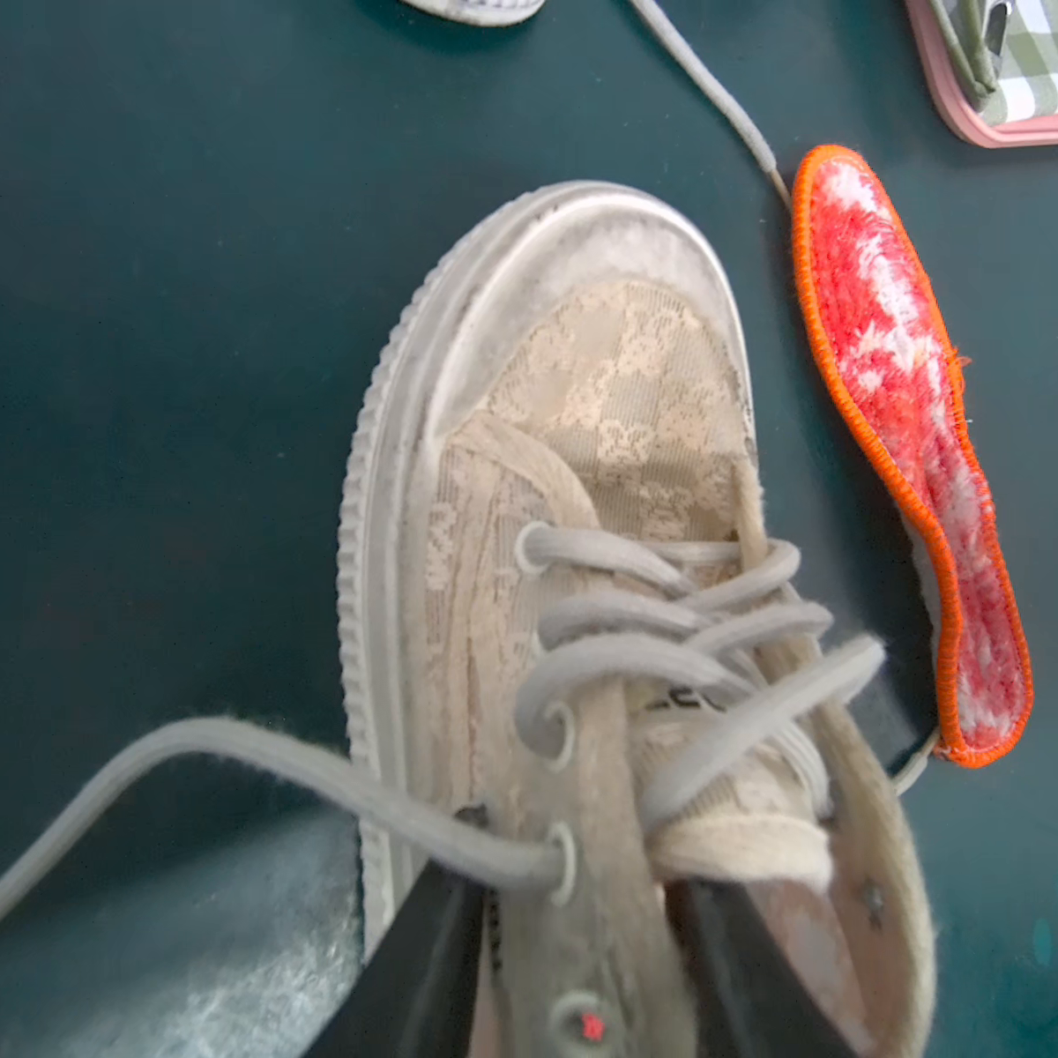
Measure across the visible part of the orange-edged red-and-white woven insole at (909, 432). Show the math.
Real size ≈ 23.1 cm
Opposite edges: (821, 147), (1007, 750)
Apparent size = √((1007 − 821)² + (750 − 147)²) = 631 px
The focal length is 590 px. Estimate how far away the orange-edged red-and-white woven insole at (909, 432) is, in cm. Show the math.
Depth = focal length × real size / apparent size = 590 × 23.1 / 631 = 21.6 cm
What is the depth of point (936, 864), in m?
0.22
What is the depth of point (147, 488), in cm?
12.5
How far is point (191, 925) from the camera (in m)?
0.12
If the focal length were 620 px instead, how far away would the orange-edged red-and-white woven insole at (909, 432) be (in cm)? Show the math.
Depth = focal length × real size / apparent size = 620 × 23.1 / 631 = 22.7 cm
